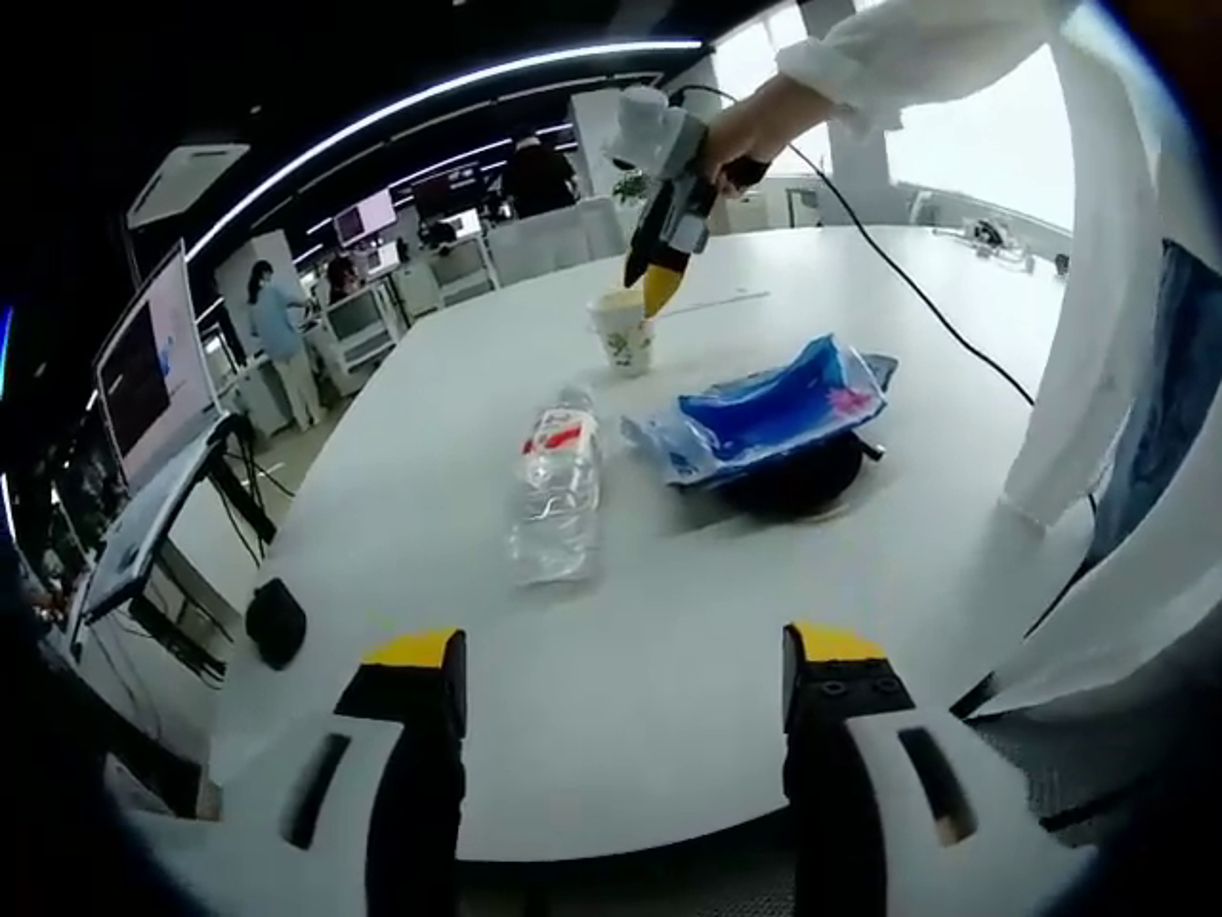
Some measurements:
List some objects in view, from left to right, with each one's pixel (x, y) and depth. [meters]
1. computer monitor: [377, 211]; 2.492 m
2. computer monitor: [384, 256]; 2.811 m
3. computer monitor: [463, 188]; 2.665 m
4. white office chair: [463, 274]; 2.443 m
5. computer monitor: [466, 224]; 2.874 m
6. white office chair: [545, 243]; 1.175 m
7. clear plastic bottle: [556, 501]; 0.245 m
8. white office chair: [606, 237]; 1.205 m
9. white paper cup: [619, 319]; 0.389 m
10. blue plastic package: [718, 434]; 0.256 m
11. black round object: [804, 484]; 0.240 m

